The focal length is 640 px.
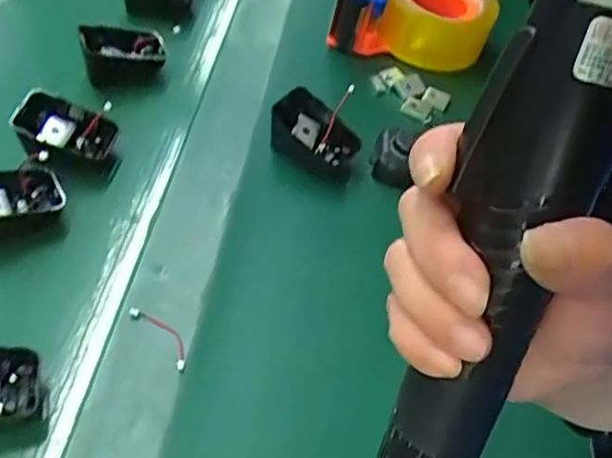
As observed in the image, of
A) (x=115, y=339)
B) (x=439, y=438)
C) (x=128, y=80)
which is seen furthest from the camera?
(x=128, y=80)

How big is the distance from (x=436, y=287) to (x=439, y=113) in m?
0.37

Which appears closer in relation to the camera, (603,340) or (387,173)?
(603,340)

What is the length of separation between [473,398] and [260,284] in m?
0.23

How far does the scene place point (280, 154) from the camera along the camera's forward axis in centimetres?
49.6

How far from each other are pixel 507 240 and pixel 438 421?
7.0 cm

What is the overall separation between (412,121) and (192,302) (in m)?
0.26

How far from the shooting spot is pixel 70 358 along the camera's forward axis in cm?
39.1

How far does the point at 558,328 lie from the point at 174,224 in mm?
298

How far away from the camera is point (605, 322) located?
0.20m

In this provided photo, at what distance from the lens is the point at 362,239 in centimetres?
44.8

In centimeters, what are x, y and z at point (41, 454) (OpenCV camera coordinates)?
(-14.6, 12.5, 35.6)

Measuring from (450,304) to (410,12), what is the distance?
0.45 m

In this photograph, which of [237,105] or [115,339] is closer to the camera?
[115,339]

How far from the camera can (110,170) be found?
19.37 inches

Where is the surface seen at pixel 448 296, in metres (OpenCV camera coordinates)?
(0.043, 0.021, 0.197)

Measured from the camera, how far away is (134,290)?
1.337ft

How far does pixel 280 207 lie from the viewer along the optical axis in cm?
47.1

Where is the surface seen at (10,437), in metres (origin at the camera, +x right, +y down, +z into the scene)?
(-0.167, 0.118, 0.363)

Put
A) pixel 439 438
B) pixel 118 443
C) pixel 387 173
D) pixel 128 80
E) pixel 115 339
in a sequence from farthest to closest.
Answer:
pixel 128 80
pixel 387 173
pixel 115 339
pixel 118 443
pixel 439 438

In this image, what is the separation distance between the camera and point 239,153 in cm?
50.7

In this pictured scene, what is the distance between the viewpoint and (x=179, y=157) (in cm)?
49.7
